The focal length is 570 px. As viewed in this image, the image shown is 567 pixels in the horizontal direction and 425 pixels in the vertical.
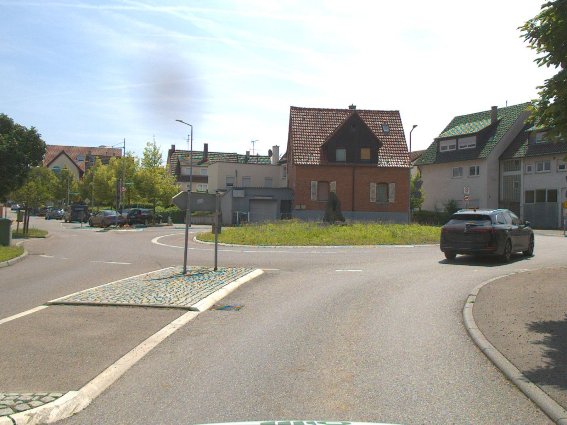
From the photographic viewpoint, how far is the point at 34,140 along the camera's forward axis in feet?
65.4

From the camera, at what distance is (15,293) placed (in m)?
10.0

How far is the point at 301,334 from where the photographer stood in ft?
22.4

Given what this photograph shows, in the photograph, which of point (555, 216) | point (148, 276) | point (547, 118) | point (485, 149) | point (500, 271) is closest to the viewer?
point (547, 118)

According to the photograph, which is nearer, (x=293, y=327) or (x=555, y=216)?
(x=293, y=327)

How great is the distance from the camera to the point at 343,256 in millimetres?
17810

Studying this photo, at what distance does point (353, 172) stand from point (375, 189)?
2.19m

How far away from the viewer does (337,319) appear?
7.76 m

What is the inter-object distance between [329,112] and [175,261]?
117 ft

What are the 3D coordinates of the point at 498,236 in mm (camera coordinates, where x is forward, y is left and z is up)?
(15716, -5874, -626)

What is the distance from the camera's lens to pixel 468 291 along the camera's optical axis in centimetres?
1015

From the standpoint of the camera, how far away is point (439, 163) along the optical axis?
59.0m

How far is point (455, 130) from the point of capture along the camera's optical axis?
60506 millimetres

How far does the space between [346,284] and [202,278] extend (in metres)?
2.83

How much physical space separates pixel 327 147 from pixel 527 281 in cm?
3666

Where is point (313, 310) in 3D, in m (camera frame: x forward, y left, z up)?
(8.37, -0.44, -1.37)

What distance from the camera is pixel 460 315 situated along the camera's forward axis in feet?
26.3

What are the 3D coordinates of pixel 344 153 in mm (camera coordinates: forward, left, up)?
(46423, -4933, 4563)

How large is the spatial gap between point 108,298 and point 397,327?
15.0ft

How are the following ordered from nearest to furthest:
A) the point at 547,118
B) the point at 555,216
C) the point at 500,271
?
the point at 547,118 < the point at 500,271 < the point at 555,216

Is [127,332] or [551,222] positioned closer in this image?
[127,332]

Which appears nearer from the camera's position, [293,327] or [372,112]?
[293,327]

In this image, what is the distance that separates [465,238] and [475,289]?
21.4ft
